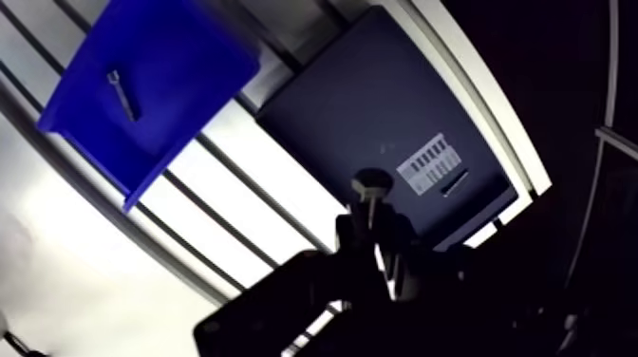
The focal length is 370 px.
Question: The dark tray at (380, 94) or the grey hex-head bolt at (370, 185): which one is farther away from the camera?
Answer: the dark tray

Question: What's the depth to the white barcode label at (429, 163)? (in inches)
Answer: approx. 12.0 in

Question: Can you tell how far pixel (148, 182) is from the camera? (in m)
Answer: approx. 0.242 m

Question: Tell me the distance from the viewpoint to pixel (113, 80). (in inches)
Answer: approx. 10.3 in

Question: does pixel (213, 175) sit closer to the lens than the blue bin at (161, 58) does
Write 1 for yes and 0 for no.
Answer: 0

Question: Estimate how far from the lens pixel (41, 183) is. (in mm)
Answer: approx. 306 mm

